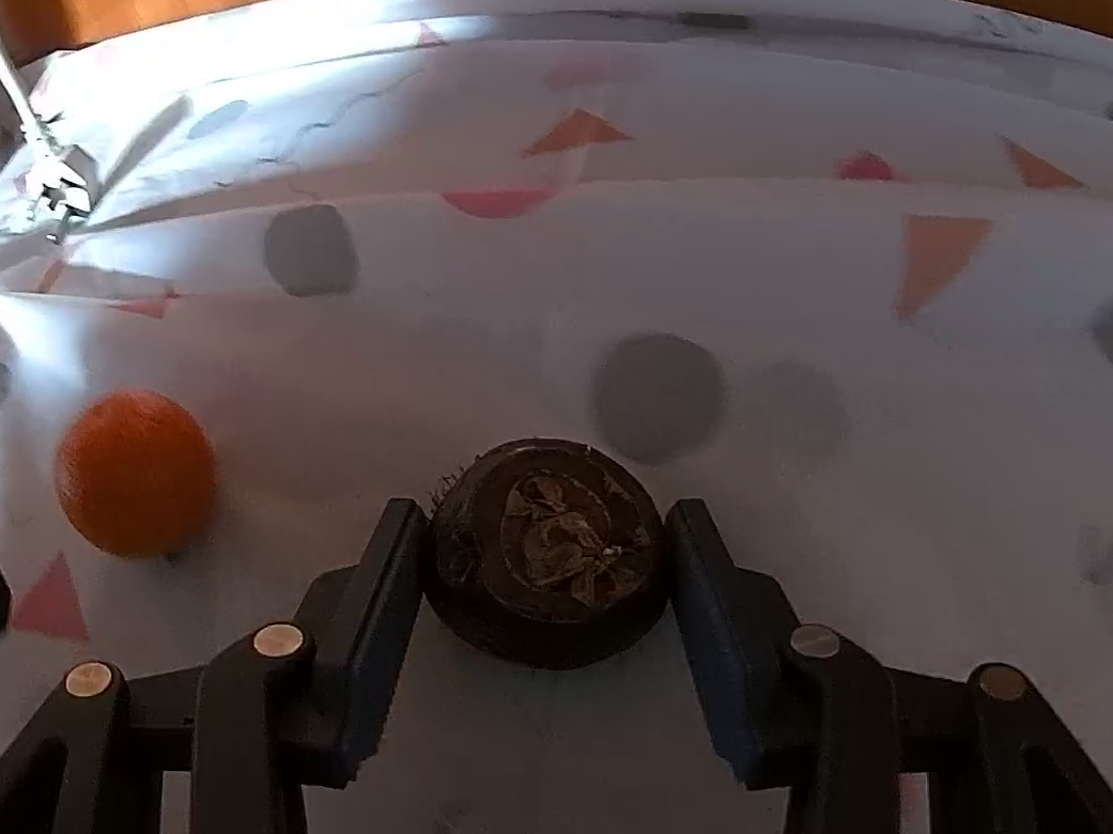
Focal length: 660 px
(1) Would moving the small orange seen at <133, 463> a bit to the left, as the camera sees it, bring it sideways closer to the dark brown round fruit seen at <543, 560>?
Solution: no
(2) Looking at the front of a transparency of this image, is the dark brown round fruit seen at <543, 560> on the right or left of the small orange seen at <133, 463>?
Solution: right
